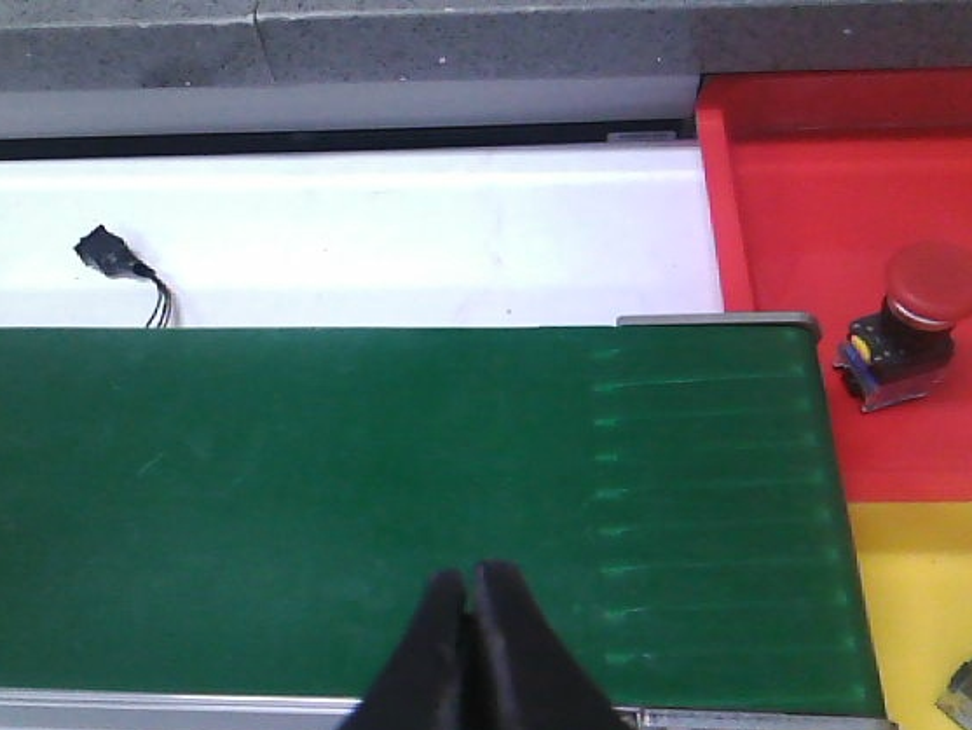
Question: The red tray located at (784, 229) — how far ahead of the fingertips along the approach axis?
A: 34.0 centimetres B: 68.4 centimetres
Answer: A: 34.0 centimetres

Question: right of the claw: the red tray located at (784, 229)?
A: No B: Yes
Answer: B: Yes

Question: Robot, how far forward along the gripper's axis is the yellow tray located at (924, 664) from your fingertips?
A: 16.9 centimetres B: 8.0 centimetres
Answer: A: 16.9 centimetres

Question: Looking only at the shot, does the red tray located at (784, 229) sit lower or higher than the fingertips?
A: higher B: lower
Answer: A: higher

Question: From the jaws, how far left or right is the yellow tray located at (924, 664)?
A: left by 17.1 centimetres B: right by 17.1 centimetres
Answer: B: right by 17.1 centimetres

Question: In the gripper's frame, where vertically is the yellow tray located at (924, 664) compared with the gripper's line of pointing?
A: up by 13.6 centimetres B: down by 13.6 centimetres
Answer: B: down by 13.6 centimetres

